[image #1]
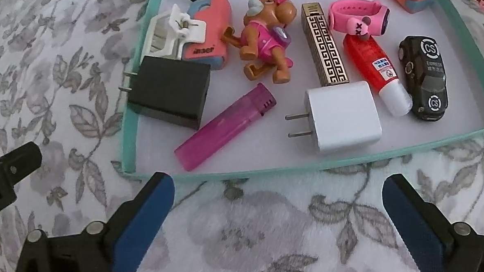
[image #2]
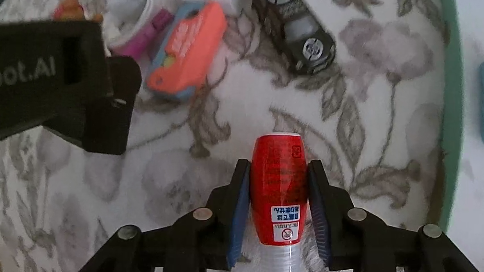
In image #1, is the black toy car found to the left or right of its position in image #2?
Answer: Right
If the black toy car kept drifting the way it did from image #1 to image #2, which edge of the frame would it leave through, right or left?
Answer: Left
